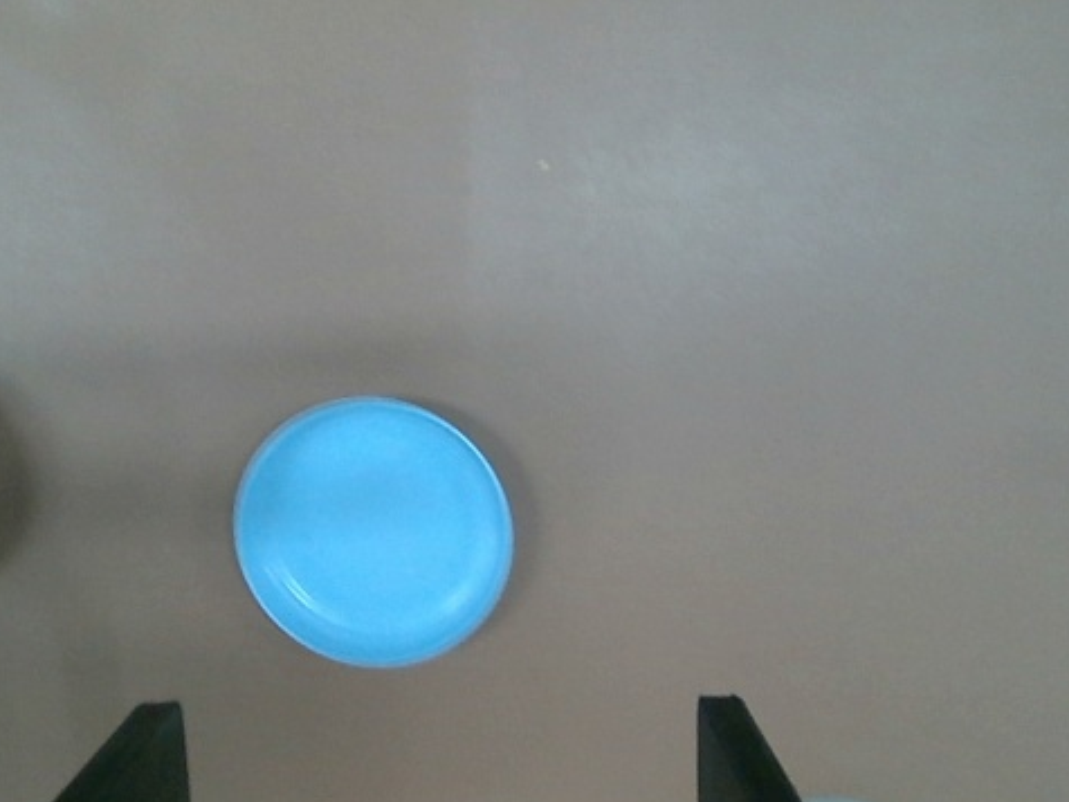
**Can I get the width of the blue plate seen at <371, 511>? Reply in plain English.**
The blue plate seen at <371, 511> is approximately 19.7 centimeters in width.

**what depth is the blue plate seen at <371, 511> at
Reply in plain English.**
Along the camera's viewing axis, the blue plate seen at <371, 511> is 63.1 centimeters out.

